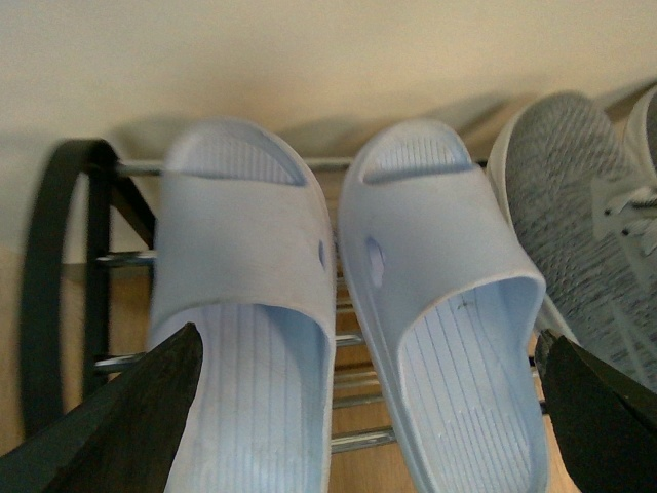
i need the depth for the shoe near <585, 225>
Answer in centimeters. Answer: 22.8
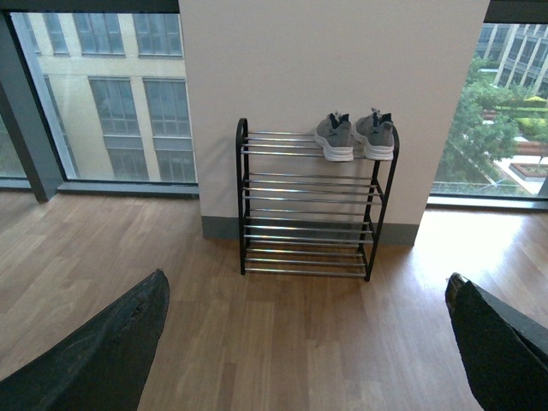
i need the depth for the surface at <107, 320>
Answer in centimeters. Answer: 7.6
